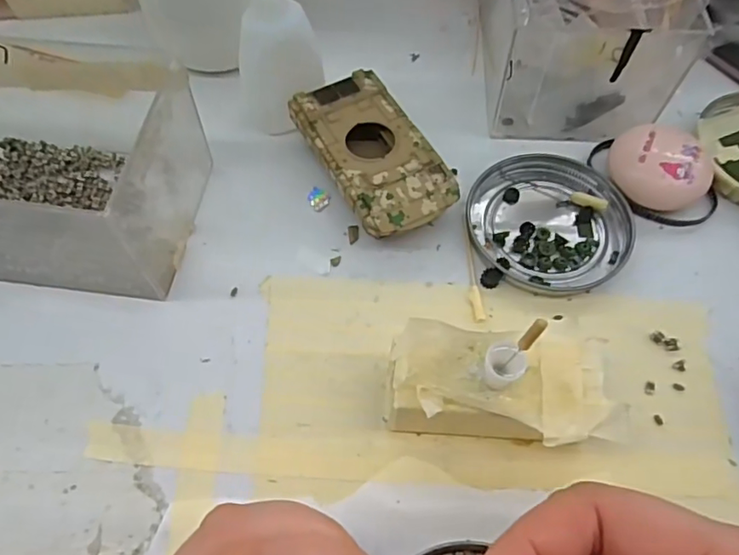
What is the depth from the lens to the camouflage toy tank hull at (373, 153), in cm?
29.1
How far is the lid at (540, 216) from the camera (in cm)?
28.2
